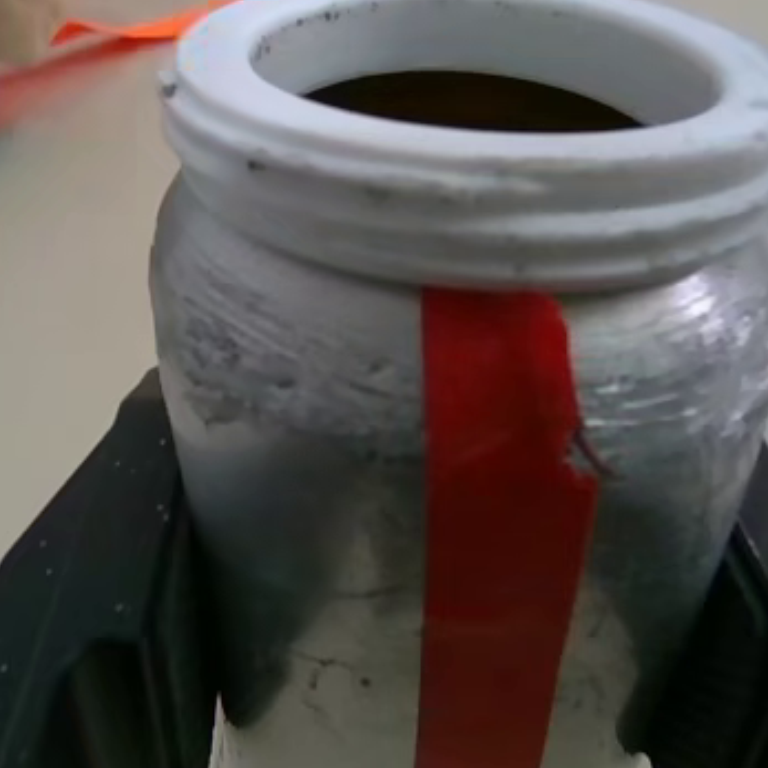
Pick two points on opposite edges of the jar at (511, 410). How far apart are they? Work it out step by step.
True size: about 4.1 cm
Edges: (169, 410), (766, 410)
Apparent size = 766 - 169 = 597 px
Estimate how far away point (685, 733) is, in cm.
6.7
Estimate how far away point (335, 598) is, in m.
0.059
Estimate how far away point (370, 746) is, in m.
0.066
